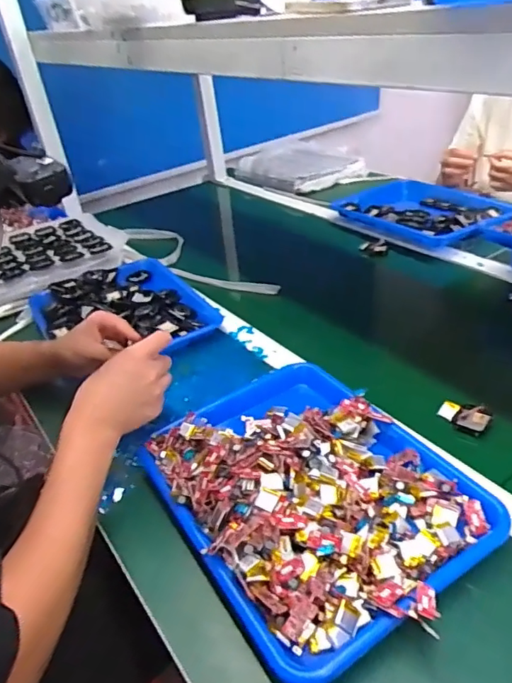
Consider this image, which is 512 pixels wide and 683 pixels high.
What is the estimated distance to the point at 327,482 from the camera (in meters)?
0.50

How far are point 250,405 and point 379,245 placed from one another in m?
0.51

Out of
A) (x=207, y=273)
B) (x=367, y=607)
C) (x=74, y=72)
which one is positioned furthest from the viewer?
(x=207, y=273)

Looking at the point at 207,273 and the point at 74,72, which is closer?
the point at 74,72

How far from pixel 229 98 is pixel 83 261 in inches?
40.20

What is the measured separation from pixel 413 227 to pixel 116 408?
0.69 meters

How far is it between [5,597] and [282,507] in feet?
0.77

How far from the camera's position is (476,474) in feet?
1.74

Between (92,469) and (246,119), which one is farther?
(246,119)

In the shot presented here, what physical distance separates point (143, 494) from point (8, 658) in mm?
196

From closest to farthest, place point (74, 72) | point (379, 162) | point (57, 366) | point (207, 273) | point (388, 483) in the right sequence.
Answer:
point (388, 483)
point (57, 366)
point (74, 72)
point (207, 273)
point (379, 162)

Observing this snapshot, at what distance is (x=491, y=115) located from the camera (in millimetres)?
1181

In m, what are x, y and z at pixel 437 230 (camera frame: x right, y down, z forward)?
(0.344, -0.210, 1.003)

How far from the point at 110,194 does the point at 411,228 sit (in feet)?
2.91

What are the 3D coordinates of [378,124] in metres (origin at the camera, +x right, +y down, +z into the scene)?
(0.470, -0.831, 2.040)

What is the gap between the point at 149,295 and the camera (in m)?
0.93

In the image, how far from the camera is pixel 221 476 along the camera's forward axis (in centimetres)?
51.9

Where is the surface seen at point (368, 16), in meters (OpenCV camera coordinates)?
(0.094, -0.272, 0.447)

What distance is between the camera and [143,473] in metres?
0.60

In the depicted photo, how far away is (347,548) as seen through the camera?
1.470 feet

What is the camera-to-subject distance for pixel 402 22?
44.0cm

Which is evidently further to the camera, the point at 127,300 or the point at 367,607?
the point at 127,300

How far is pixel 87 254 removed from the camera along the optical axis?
3.403 ft
